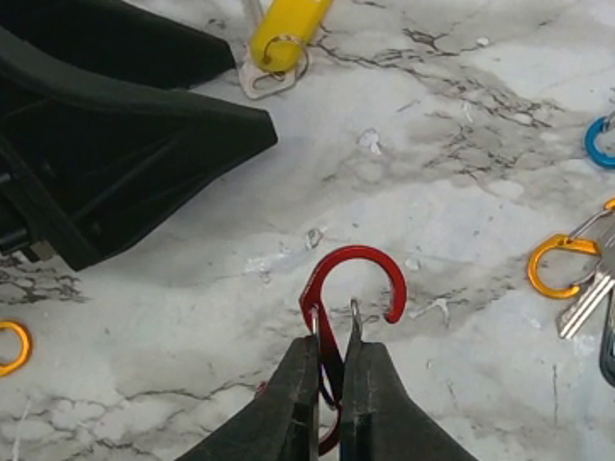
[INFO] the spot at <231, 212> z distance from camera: 282 mm
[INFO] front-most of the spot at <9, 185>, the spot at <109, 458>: the spot at <9, 185>
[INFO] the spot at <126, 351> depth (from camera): 284 mm
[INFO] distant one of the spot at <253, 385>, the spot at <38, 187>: the spot at <253, 385>
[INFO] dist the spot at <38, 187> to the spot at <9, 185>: 8 mm
